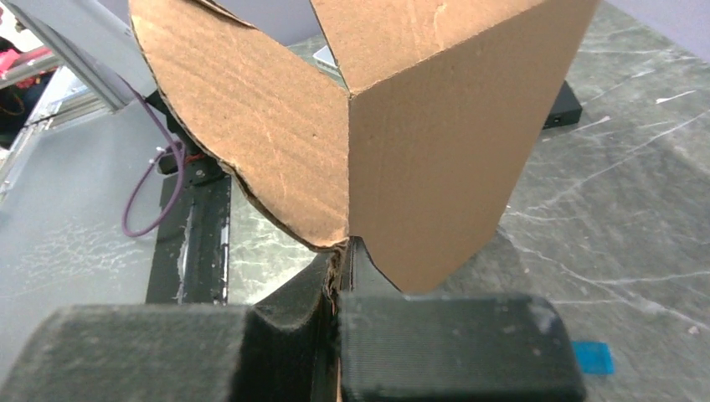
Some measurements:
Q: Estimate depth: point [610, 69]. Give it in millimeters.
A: It's roughly 528 mm from the lens.
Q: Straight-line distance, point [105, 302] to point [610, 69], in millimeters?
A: Around 797 mm.
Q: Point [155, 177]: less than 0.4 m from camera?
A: no
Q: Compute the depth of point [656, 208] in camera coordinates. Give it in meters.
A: About 0.388 m.
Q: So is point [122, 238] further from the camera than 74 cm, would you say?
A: no
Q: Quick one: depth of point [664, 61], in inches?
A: Around 20.1 in.
